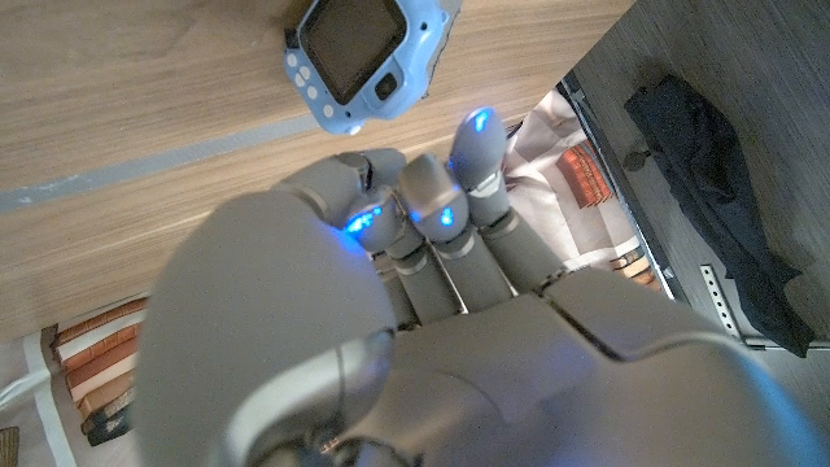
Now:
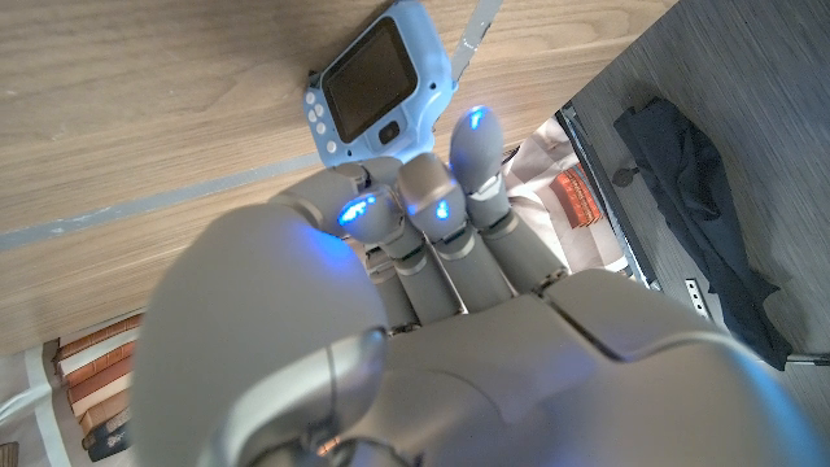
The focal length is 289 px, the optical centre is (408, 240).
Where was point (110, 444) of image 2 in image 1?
[109, 428]
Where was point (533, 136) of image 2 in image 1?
[537, 112]
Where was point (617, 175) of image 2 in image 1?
[628, 159]
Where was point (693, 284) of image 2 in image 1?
[708, 270]
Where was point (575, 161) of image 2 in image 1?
[582, 137]
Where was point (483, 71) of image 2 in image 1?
[476, 23]
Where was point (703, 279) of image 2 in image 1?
[719, 264]
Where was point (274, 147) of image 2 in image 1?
[250, 108]
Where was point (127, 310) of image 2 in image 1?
[124, 296]
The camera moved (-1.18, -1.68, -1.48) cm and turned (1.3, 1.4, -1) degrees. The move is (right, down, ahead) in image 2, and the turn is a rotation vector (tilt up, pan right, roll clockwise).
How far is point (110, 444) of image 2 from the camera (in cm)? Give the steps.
Same point in image 1: (109, 428)
Lens distortion: small, but non-square pixels can throw off triangulation
Depth ≈ 35.2 cm
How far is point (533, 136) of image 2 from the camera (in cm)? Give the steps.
Same point in image 1: (537, 112)
Lens distortion: small, but non-square pixels can throw off triangulation
Depth ≈ 58.1 cm
